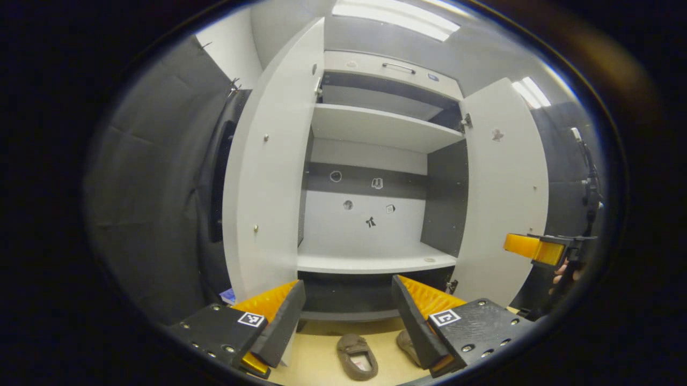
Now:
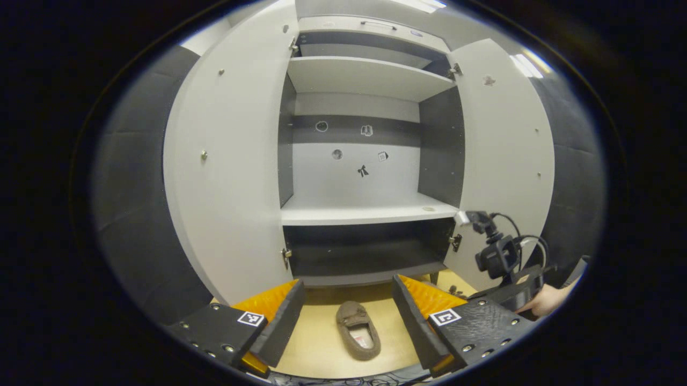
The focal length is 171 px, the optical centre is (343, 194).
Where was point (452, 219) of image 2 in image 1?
[451, 267]
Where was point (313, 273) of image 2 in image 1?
[319, 309]
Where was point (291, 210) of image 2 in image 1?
[306, 257]
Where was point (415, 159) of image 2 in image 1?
[420, 212]
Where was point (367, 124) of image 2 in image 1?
[378, 177]
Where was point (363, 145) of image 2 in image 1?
[372, 197]
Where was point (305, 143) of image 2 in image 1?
[318, 192]
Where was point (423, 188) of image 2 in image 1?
[426, 239]
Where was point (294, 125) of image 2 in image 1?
[310, 172]
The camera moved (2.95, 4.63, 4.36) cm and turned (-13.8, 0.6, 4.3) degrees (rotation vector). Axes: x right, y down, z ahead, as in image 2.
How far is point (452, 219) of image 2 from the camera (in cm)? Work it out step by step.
Same point in image 1: (451, 267)
Lens distortion: too large to triangulate
Depth by eye ≈ 40.4 cm
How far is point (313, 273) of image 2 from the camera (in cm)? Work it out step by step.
Same point in image 1: (319, 309)
Lens distortion: too large to triangulate
Depth by eye ≈ 40.1 cm
